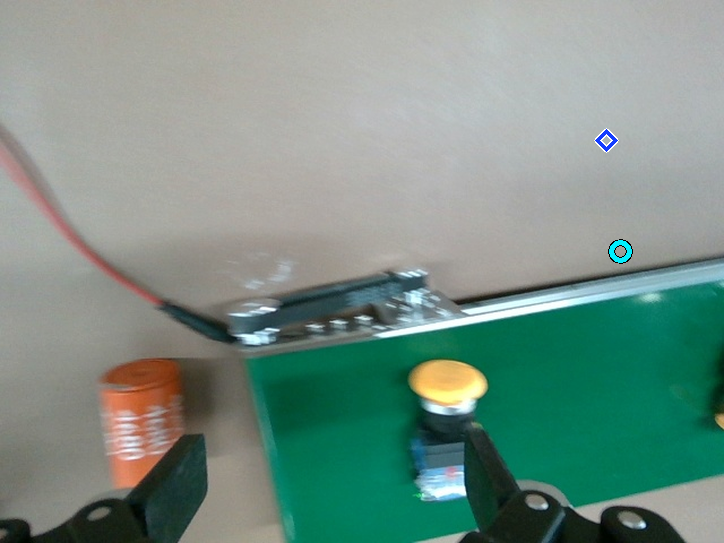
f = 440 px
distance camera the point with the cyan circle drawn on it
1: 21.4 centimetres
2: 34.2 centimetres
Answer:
2: 34.2 centimetres
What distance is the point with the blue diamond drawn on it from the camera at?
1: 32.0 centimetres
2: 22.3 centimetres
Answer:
1: 32.0 centimetres
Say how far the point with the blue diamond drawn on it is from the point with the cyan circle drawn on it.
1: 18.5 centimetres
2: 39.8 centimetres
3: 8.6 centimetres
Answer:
3: 8.6 centimetres
